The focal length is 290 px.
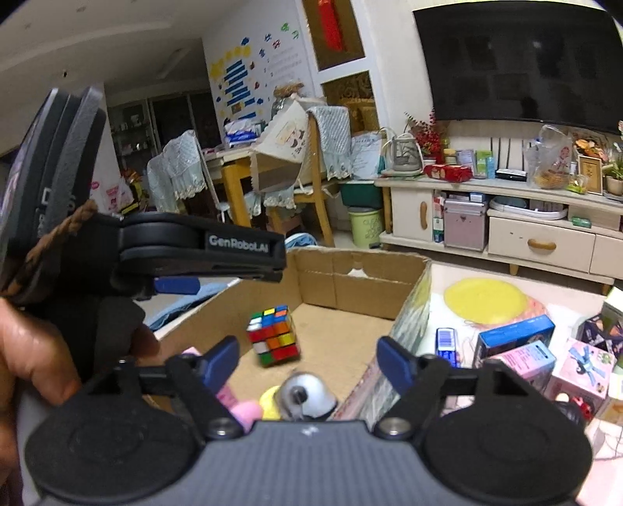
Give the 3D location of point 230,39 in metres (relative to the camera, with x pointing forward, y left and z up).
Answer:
(1.954, 0.733, 2.140)

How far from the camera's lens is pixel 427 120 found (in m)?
1.33

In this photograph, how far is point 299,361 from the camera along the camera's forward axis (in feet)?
1.14

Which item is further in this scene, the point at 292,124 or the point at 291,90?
the point at 291,90

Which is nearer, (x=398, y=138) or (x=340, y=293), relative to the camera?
(x=340, y=293)

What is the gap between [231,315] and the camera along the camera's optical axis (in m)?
0.35

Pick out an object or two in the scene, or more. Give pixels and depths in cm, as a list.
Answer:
- yellow disc (487, 300): 36.9 cm
- blue box (514, 335): 23.5 cm

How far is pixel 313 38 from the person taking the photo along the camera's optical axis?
1.49m

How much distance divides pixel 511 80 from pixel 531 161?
42.6cm

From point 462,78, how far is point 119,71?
353.1 cm

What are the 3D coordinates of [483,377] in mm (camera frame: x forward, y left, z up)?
(74, -53, -33)

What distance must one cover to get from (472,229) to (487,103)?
65.5 centimetres

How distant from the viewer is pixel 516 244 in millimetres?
1007

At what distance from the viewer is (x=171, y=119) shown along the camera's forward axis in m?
3.62

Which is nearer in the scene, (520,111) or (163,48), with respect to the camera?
(520,111)

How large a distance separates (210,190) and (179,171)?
214 mm

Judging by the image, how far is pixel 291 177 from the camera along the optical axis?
159.3cm

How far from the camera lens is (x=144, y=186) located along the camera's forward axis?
2894mm
